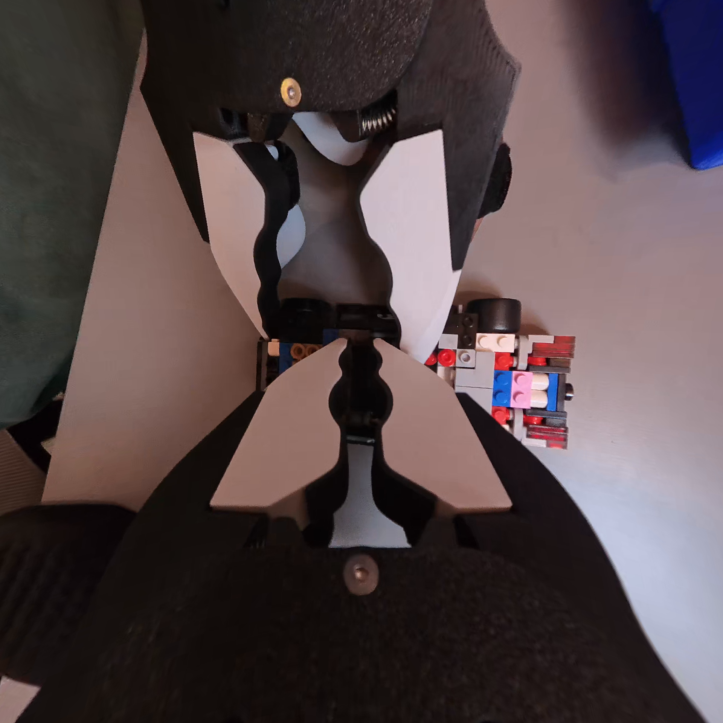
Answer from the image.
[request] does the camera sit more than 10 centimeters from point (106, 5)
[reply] yes
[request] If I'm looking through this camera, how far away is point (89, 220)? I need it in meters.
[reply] Somewhere near 0.211 meters.
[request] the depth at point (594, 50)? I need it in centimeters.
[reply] Estimated at 14.1 centimeters.
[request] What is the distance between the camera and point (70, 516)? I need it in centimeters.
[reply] 22.0 centimeters, roughly.
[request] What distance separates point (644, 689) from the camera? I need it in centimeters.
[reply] About 4.1 centimeters from the camera.
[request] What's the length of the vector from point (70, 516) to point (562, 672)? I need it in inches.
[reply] I'd say 12.0 inches.
